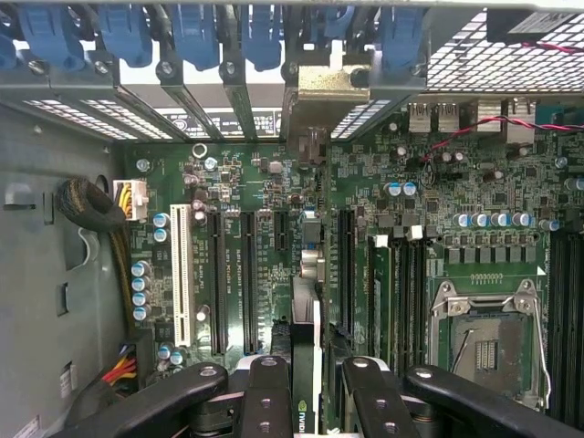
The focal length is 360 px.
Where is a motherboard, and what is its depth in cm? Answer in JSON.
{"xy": [418, 245], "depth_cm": 22.6}
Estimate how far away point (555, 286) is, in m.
0.237
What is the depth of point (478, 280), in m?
0.236
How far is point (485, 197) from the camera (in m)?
0.234
